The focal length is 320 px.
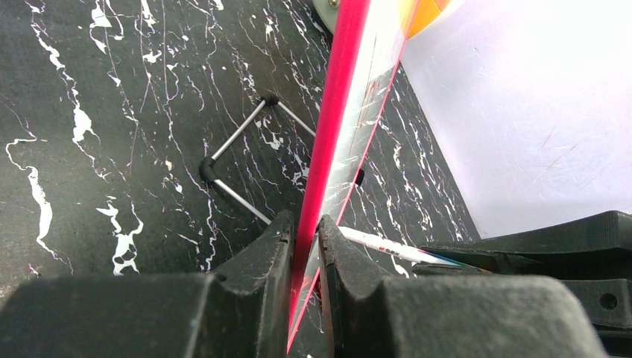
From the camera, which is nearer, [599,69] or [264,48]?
[264,48]

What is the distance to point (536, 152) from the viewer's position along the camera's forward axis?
2.212 ft

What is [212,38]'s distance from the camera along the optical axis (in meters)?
0.367

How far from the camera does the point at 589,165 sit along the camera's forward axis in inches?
24.58

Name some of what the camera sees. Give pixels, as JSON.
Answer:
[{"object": "thin wire stand", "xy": [239, 130]}]

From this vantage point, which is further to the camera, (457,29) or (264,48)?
(457,29)

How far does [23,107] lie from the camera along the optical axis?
216 millimetres

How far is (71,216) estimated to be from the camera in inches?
8.37

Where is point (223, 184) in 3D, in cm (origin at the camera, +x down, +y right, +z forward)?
(0.2, -8.1, 30.2)

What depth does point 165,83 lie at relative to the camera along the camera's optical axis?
0.301m

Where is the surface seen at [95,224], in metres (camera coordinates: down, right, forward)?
(0.029, -0.148, 0.221)

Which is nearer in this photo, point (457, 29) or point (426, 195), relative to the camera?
point (426, 195)

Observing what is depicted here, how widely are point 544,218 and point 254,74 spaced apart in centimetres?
67.0

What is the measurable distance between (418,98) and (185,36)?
0.625 metres

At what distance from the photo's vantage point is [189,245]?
26.2 cm

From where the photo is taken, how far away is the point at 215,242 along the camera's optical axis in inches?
10.99

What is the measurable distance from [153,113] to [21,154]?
99mm

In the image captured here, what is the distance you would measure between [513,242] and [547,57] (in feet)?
2.055
